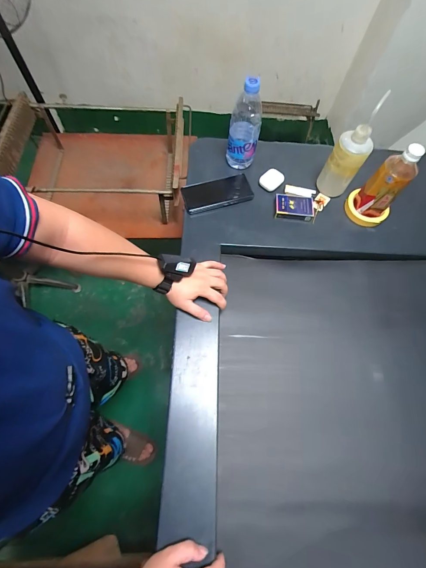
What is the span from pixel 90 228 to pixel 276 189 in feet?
1.54

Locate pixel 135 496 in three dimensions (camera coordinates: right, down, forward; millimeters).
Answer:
(-312, 860, 1145)

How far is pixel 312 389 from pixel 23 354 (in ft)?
1.60

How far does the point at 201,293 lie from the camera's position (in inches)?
21.83

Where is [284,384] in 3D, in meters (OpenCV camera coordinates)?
(0.141, 0.196, 0.554)

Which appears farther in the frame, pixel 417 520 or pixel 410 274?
pixel 410 274

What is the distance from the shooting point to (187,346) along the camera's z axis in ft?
1.78

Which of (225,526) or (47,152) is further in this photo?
(47,152)

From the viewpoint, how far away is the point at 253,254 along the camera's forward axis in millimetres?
676

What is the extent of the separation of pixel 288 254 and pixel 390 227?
0.876 ft

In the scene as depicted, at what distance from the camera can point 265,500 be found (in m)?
0.49

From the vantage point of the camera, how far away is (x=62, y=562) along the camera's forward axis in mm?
883

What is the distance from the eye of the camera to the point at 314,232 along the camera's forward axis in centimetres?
68.2

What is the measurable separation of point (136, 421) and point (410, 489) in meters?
1.04

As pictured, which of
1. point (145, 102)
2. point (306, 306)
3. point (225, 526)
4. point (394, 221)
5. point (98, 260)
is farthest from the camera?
point (145, 102)

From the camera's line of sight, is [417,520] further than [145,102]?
No

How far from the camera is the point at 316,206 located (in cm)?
69.7

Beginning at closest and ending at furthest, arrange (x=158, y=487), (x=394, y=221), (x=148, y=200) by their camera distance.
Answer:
(x=394, y=221)
(x=148, y=200)
(x=158, y=487)

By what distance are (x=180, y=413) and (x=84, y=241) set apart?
0.33 meters

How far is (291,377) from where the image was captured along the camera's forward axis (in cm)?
56.0

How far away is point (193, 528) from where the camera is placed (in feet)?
1.41

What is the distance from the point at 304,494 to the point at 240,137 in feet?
2.46

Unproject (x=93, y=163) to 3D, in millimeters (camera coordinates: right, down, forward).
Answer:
(-497, -500, 1171)
